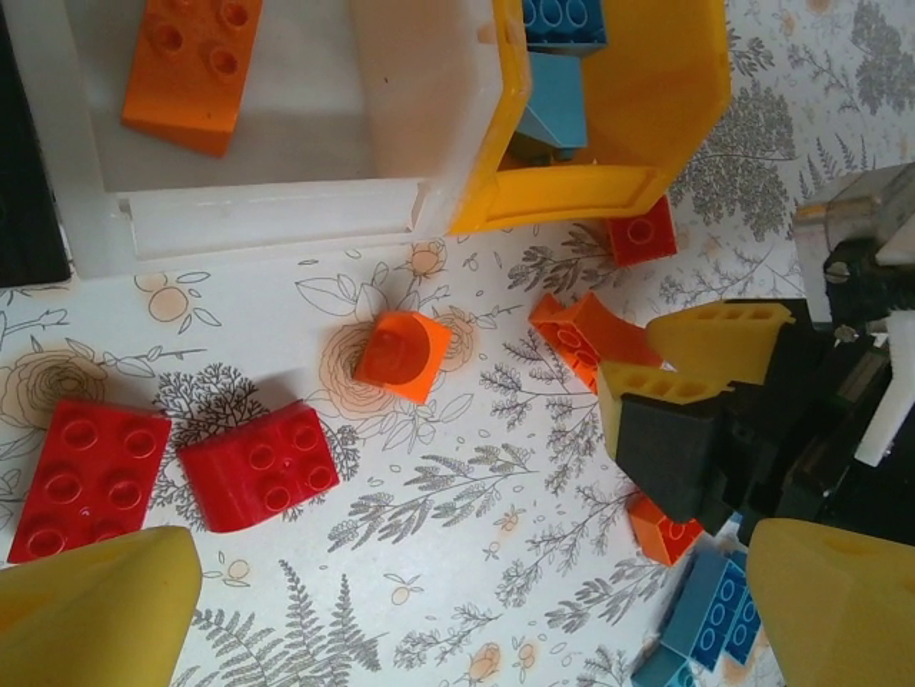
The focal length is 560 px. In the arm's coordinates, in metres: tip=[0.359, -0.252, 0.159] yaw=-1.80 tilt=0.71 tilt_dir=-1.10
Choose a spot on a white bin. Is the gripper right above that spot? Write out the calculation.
White bin: at (369, 103)
Spot straight below the gripper: (279, 440)
Error right in the picture ≈ 0.040 m
Error up in the picture ≈ 0.128 m
Picture right, in the arm's axes = (cos(yaw), sin(yaw)) = (cos(-1.80), sin(-1.80)) = (-0.227, -0.974)
Picture up, in the arm's axes = (-sin(yaw), cos(yaw)) = (0.974, -0.227)
Move = error right × picture right + error up × picture up = 0.040 × (-0.227, -0.974) + 0.128 × (0.974, -0.227) = (0.116, -0.068) m
Goal = tip + move = (0.359, -0.252) + (0.116, -0.068) = (0.475, -0.320) m
Distance to move = √(0.116² + (-0.068)²) = 0.134 m
Lined up (within 0.02 m)? 0.134 ≥ 0.02, so no
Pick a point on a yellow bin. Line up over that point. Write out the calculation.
Yellow bin: at (659, 85)
Spot straight below the gripper: (279, 440)
Error right in the picture ≈ 0.160 m
Error up in the picture ≈ 0.146 m
Picture right, in the arm's axes = (cos(yaw), sin(yaw)) = (cos(-1.80), sin(-1.80)) = (-0.227, -0.974)
Picture up, in the arm's axes = (-sin(yaw), cos(yaw)) = (0.974, -0.227)
Move = error right × picture right + error up × picture up = 0.160 × (-0.227, -0.974) + 0.146 × (0.974, -0.227) = (0.106, -0.189) m
Goal = tip + move = (0.359, -0.252) + (0.106, -0.189) = (0.465, -0.441) m
Distance to move = √(0.106² + (-0.189)²) = 0.217 m
Lined up before moving (within 0.02 m)? 0.217 ≥ 0.02, so no
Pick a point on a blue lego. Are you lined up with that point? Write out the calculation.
Blue lego: at (554, 115)
Spot straight below the gripper: (279, 440)
Error right in the picture ≈ 0.113 m
Error up in the picture ≈ 0.129 m
Picture right, in the arm's axes = (cos(yaw), sin(yaw)) = (cos(-1.80), sin(-1.80)) = (-0.227, -0.974)
Picture up, in the arm's axes = (-sin(yaw), cos(yaw)) = (0.974, -0.227)
Move = error right × picture right + error up × picture up = 0.113 × (-0.227, -0.974) + 0.129 × (0.974, -0.227) = (0.100, -0.139) m
Goal = tip + move = (0.359, -0.252) + (0.100, -0.139) = (0.459, -0.391) m
Distance to move = √(0.100² + (-0.139)²) = 0.171 m
Lined up (within 0.02 m)? 0.171 ≥ 0.02, so no
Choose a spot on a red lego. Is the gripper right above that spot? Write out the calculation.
Red lego: at (103, 450)
Spot straight below the gripper: (279, 440)
Error right in the picture ≈ -0.053 m
Error up in the picture ≈ 0.003 m
Picture right, in the arm's axes = (cos(yaw), sin(yaw)) = (cos(-1.80), sin(-1.80)) = (-0.227, -0.974)
Picture up, in the arm's axes = (-sin(yaw), cos(yaw)) = (0.974, -0.227)
Move = error right × picture right + error up × picture up = -0.053 × (-0.227, -0.974) + 0.003 × (0.974, -0.227) = (0.015, 0.051) m
Goal = tip + move = (0.359, -0.252) + (0.015, 0.051) = (0.374, -0.201) m
Distance to move = √(0.015² + 0.051²) = 0.053 m
Lined up (within 0.02 m)? 0.053 ≥ 0.02, so no
